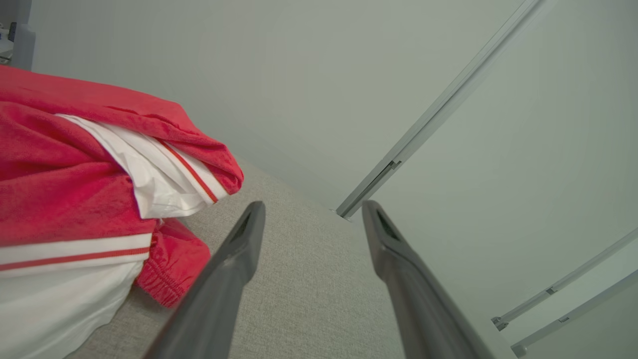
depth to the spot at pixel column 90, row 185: 14.9 cm
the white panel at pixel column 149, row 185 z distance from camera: 15.6 cm
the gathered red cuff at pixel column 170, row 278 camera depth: 16.4 cm
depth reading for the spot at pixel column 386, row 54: 63.3 cm
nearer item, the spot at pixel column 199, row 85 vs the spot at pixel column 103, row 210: the spot at pixel column 103, row 210
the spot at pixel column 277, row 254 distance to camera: 29.9 cm
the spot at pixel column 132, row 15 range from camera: 56.4 cm
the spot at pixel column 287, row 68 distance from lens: 64.2 cm
